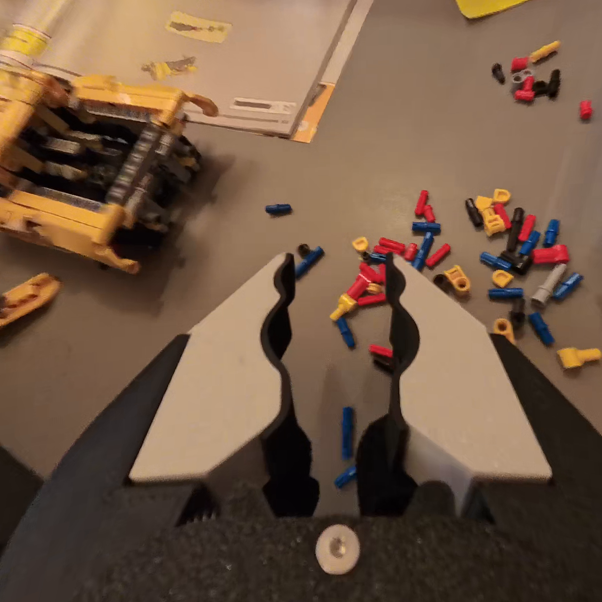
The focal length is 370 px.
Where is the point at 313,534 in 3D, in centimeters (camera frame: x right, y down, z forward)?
(0.2, 3.2, 5.2)

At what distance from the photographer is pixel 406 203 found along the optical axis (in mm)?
207

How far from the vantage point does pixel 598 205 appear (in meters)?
0.169

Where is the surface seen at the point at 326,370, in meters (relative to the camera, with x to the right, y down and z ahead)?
(0.016, 0.037, 0.195)

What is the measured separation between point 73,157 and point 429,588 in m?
0.305

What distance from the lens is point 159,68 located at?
30.9 centimetres

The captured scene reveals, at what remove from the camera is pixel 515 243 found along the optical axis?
17.4 cm

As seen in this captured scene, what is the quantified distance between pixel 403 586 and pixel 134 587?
3.4 cm

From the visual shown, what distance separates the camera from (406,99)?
22.8cm

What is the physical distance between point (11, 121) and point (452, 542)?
30.1 cm

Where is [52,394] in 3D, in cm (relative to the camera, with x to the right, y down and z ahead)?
(-15.1, 5.8, 25.4)

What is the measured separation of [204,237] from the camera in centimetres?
25.1

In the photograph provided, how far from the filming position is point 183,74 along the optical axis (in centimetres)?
30.3

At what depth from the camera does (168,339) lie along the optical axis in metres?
0.237

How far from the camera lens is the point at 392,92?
234 millimetres
